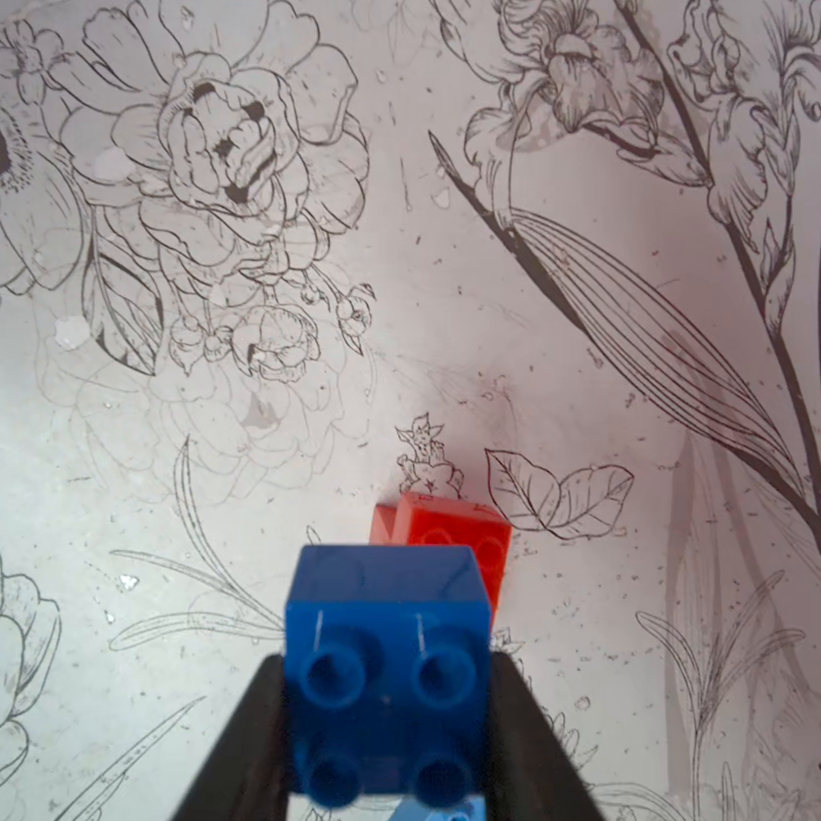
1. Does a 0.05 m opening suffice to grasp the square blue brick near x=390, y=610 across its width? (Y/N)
Y.
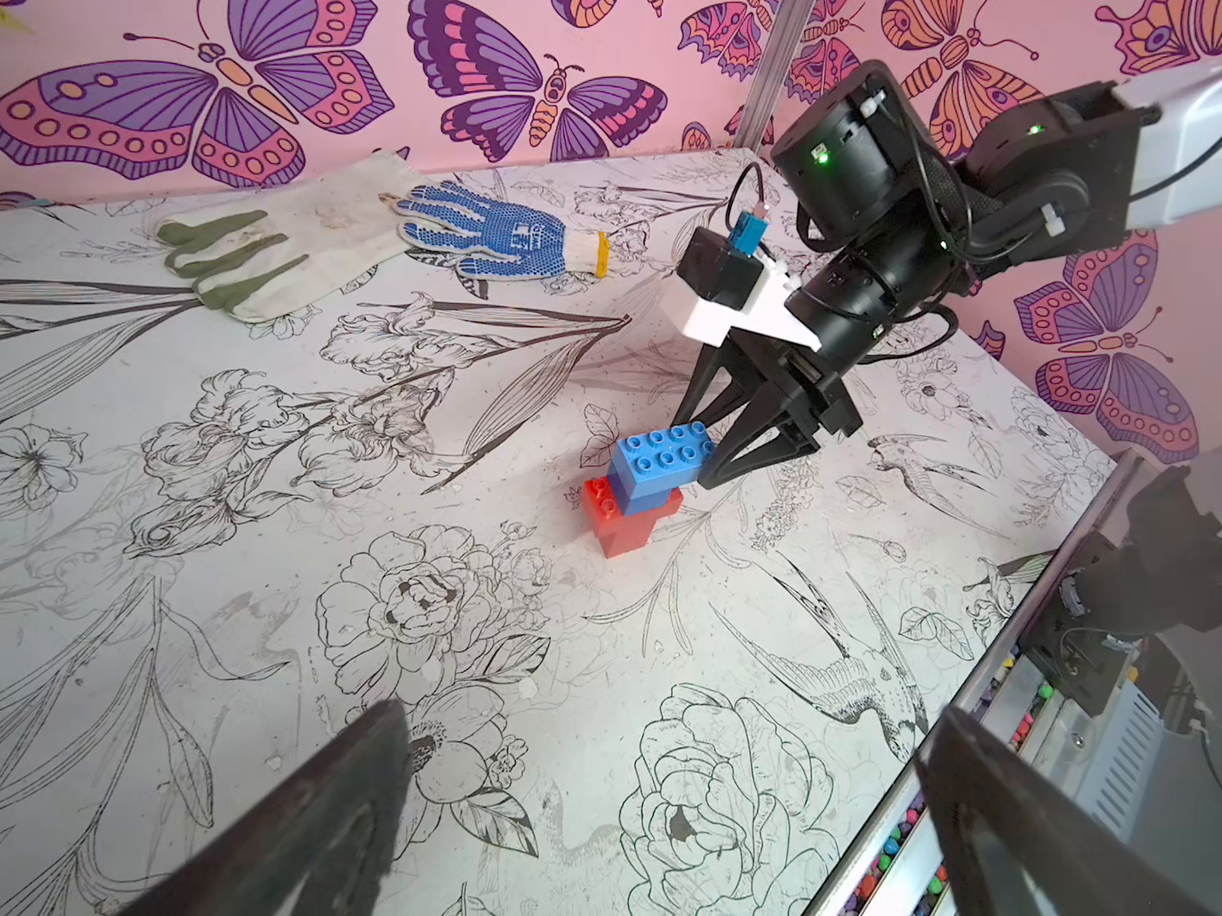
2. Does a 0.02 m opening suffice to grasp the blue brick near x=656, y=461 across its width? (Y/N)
N.
